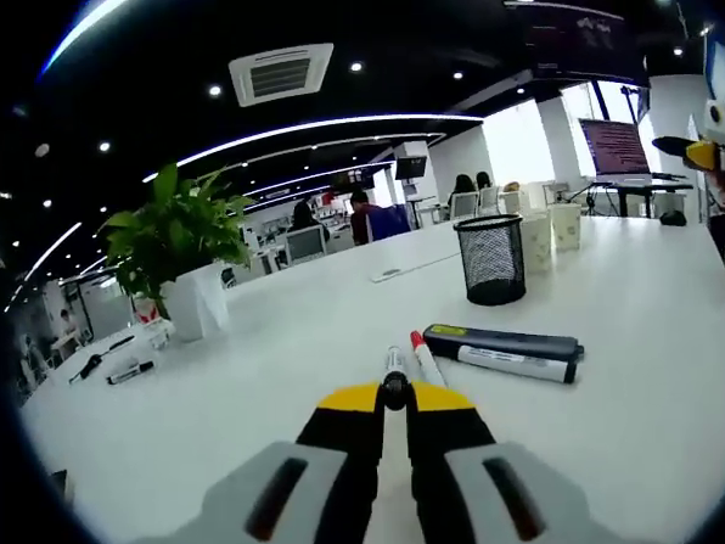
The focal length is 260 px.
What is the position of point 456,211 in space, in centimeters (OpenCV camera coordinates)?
(113.1, -74.2, 289.6)

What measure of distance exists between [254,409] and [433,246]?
2.070 ft

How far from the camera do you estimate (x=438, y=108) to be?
4319 mm

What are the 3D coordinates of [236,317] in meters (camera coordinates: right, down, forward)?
(-0.280, 0.098, 0.512)

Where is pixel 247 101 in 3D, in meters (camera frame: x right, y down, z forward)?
(-1.313, -1.832, 2.138)

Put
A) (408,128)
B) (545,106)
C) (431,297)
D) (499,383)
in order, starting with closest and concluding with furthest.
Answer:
(499,383), (431,297), (545,106), (408,128)

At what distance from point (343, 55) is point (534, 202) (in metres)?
4.219

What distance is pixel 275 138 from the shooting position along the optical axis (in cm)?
413.3

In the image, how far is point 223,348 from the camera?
0.354 m

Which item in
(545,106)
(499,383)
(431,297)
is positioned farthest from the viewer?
(545,106)

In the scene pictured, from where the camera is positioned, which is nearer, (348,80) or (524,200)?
(348,80)

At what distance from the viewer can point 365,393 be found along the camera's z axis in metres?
0.097

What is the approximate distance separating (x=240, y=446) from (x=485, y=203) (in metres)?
3.653

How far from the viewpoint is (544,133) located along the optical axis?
337.9cm

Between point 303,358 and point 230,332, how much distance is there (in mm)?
225

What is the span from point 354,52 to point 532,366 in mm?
3324

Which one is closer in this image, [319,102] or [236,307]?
[236,307]

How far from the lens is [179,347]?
400 mm

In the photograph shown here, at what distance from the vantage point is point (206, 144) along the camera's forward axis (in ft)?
10.381

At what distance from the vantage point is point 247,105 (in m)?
2.218

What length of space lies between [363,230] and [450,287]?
225.7 cm

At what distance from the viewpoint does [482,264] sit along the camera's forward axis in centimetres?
27.0
